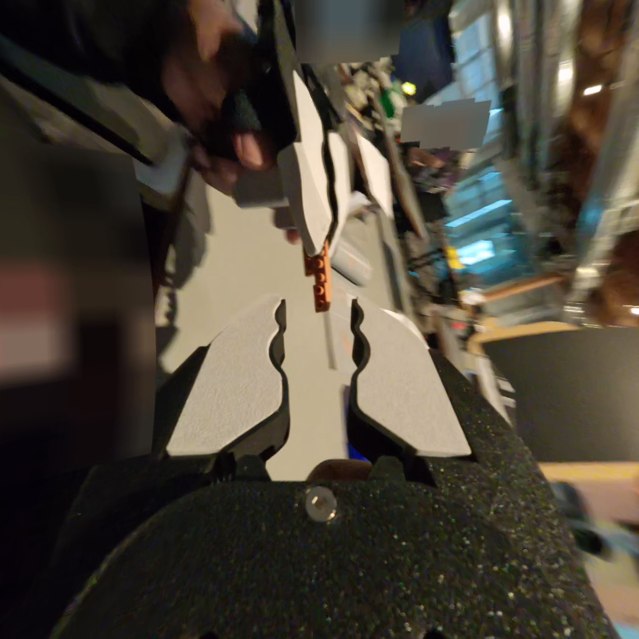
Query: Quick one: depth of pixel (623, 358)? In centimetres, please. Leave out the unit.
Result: 59.8
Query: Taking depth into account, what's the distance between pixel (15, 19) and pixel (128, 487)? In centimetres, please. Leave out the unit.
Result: 29.9
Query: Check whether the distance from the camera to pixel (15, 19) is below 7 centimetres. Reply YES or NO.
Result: NO
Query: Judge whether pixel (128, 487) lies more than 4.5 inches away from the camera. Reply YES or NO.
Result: NO
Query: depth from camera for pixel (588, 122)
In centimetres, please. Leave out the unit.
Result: 409.6
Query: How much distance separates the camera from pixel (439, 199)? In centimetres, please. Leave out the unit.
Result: 328.4
